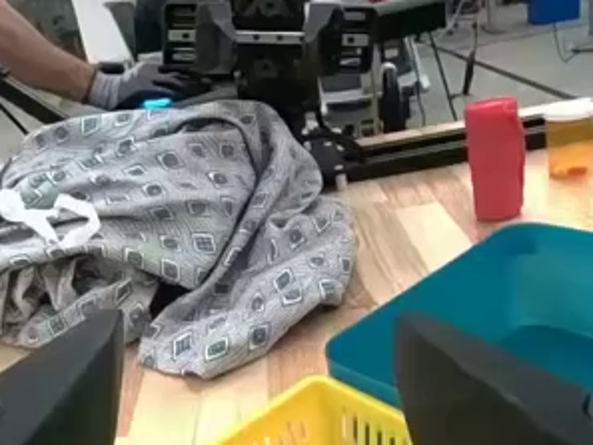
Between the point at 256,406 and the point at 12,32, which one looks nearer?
the point at 256,406

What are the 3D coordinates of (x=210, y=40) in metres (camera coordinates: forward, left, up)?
(0.546, 0.074, 0.154)

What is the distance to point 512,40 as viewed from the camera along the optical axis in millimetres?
6766

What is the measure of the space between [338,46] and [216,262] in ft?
0.705

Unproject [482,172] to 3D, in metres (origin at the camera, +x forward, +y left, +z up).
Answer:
(0.595, -0.158, 0.043)

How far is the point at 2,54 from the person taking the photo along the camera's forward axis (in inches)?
28.29

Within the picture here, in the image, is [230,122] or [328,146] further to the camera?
[328,146]

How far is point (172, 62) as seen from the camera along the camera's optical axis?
572 millimetres

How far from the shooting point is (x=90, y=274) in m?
0.499

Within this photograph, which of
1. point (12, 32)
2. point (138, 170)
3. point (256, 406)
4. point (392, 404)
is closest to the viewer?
point (392, 404)

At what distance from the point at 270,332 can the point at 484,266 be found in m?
0.144

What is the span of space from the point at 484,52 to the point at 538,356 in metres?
6.508

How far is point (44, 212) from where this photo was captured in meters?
0.499

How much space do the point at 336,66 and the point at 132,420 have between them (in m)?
0.336

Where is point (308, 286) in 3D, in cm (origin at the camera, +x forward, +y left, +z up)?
(47.7, -0.7, -4.6)

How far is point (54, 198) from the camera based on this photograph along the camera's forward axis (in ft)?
1.666

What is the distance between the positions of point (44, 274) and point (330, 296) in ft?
0.722

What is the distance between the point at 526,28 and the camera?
22.661ft

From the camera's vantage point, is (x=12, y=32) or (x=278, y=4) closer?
(x=278, y=4)

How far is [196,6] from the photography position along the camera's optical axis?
1.807 feet

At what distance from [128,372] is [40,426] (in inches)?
16.23

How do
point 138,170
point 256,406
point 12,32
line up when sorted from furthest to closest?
point 12,32 > point 138,170 > point 256,406

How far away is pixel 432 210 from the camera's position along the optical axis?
655mm
